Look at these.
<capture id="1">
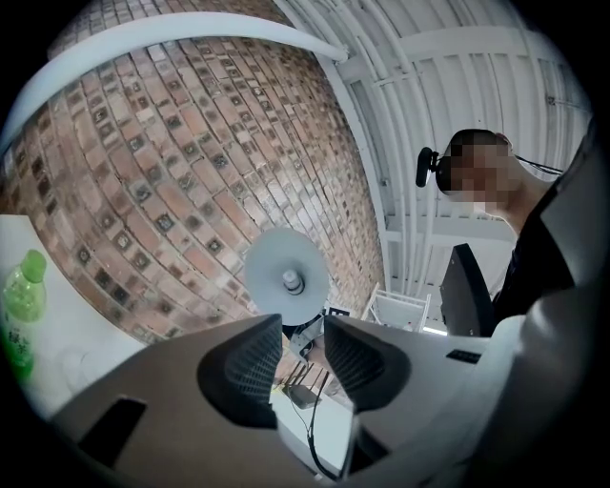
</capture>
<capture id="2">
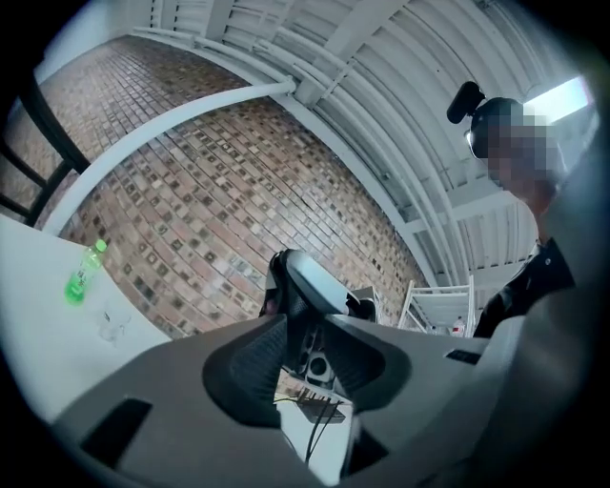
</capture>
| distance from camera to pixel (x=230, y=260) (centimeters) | 64.5 |
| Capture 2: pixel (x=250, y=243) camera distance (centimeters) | 70.8 |
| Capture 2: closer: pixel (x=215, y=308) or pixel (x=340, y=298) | pixel (x=340, y=298) |
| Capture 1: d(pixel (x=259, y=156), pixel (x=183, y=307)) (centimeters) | 60.3 |
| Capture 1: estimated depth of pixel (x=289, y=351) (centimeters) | 71.4 |
